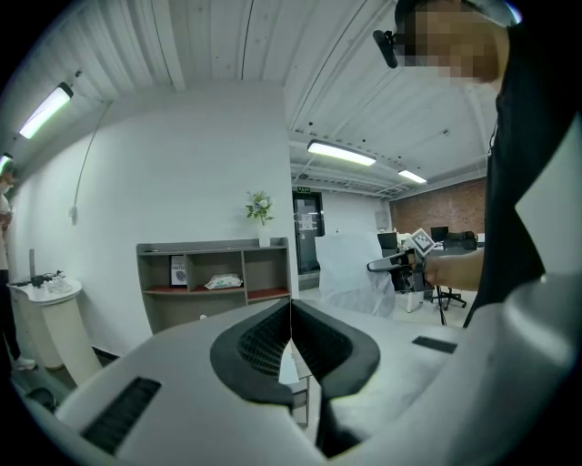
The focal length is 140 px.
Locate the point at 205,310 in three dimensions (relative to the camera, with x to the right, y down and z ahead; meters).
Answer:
(-0.541, 0.501, 0.728)

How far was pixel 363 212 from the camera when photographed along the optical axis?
13.893 ft

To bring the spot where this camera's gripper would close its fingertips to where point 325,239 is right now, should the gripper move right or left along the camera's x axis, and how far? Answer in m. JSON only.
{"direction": "right", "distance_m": 0.094}

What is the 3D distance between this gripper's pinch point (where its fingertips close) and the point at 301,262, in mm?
3608

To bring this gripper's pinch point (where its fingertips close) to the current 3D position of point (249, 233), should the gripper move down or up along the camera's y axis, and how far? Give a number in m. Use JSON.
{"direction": "up", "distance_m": 0.047}

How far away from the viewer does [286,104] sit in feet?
4.373

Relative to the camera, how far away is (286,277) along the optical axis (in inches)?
32.52

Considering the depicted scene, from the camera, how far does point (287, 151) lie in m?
0.971

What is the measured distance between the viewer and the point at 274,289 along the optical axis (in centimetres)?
83.1

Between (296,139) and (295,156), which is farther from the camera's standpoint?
(295,156)

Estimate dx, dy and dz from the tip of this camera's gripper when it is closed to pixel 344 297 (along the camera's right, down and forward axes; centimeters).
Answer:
(12.9, 11.3, 21.2)

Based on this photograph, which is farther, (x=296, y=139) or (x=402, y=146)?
(x=402, y=146)

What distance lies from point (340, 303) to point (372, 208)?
16.429 ft

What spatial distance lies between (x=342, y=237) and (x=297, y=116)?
6.457 feet

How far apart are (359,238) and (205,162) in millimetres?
996

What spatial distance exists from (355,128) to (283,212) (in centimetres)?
200.9

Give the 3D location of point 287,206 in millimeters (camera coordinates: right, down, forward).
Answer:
(-20, -182, 936)

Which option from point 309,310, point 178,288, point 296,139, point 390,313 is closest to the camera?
point 309,310

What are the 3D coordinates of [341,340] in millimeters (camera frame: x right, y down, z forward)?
(27, 57, 59)

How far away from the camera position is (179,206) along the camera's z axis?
0.714 metres

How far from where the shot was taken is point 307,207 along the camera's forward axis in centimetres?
376.6

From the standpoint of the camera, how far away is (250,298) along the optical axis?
2.349ft

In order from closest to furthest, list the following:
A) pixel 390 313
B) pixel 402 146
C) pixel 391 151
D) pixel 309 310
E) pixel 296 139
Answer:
pixel 309 310 < pixel 390 313 < pixel 296 139 < pixel 402 146 < pixel 391 151

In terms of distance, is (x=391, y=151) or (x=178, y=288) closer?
(x=178, y=288)

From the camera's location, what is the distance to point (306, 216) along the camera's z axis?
374.4 cm

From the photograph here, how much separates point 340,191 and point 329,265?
399.8 centimetres

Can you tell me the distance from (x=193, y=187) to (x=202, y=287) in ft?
2.015
